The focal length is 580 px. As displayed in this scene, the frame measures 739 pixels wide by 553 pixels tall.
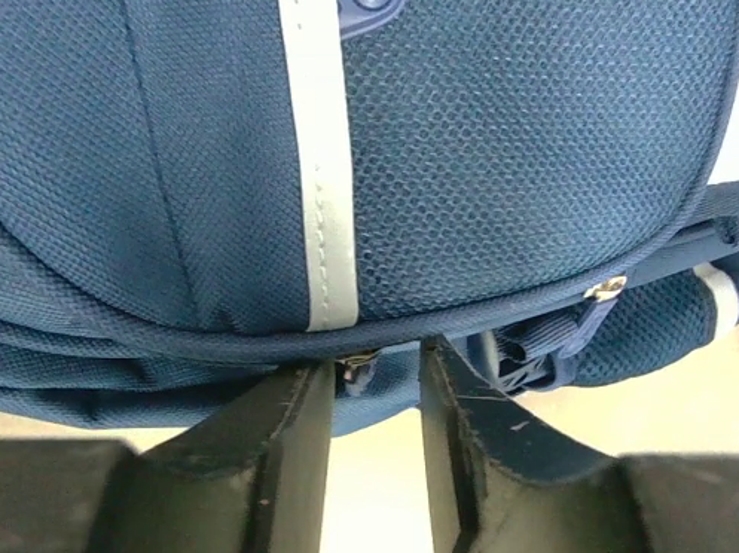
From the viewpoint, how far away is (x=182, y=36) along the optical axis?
9.3cm

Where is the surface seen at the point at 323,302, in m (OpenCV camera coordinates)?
(-0.009, 0.005, 0.116)

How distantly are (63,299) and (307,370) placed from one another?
46mm

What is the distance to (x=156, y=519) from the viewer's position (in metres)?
0.042

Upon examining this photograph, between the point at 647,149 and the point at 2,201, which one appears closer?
the point at 2,201

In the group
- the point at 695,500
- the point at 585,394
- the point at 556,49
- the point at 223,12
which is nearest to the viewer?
the point at 695,500

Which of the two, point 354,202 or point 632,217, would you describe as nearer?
point 354,202

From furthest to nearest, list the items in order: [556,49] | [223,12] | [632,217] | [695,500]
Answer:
[632,217] > [556,49] > [223,12] > [695,500]

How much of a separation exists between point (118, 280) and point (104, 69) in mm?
37

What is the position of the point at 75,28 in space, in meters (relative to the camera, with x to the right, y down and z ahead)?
(-0.046, -0.039, 0.089)

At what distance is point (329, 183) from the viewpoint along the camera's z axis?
105mm

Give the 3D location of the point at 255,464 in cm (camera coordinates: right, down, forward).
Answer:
(-1.3, 2.1, 6.6)

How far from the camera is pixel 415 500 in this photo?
0.259 m

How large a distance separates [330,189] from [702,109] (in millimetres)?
90

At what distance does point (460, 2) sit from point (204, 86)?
47 millimetres

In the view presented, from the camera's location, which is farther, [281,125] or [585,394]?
[585,394]

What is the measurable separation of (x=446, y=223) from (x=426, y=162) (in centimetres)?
1.4

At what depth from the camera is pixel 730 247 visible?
0.184 m

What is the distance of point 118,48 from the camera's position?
92mm

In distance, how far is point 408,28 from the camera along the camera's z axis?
9.9 cm

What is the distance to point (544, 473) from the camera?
0.041 metres

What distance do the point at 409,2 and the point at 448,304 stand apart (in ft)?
0.196

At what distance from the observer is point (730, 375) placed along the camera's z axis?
0.383 meters
